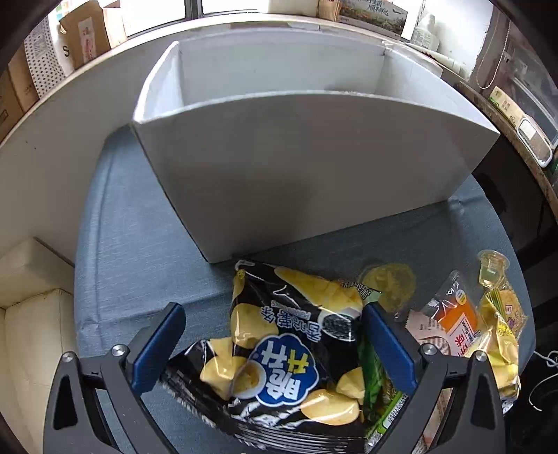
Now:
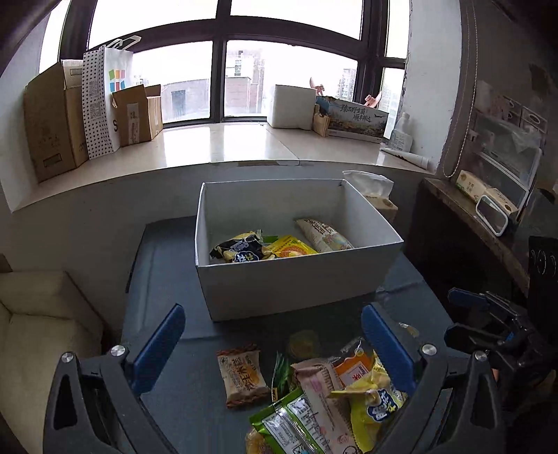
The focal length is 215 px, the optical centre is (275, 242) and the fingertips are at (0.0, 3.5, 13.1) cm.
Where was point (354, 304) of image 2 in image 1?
[425, 218]
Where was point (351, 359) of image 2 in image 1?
[454, 310]
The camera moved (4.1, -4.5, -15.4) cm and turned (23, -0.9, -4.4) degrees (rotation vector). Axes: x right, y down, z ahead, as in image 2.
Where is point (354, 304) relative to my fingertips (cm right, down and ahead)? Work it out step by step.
In image 1: (425, 218)
Lens distortion: too large to triangulate
Depth by eye ≈ 33.4 cm
Right of the camera ≈ 13.4 cm
Down from the camera ≈ 10.5 cm
Offset = (right, down, depth) - fingertips = (13.4, 10.5, 33.4) - (0.0, 3.5, 13.1) = (13.4, 7.0, 20.3) cm
Between the fingers? no
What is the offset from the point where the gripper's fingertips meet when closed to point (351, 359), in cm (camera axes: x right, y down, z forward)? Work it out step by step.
In image 1: (454, 310)
Lens distortion: too large to triangulate
Depth by eye ≈ 24.2 cm
Right of the camera ≈ 10.2 cm
Down from the camera ≈ 15.6 cm
Offset = (right, down, depth) - fingertips = (10.2, 15.6, 24.2) - (0.0, 3.5, 13.1) = (10.2, 12.1, 11.1) cm
Between the fingers? no
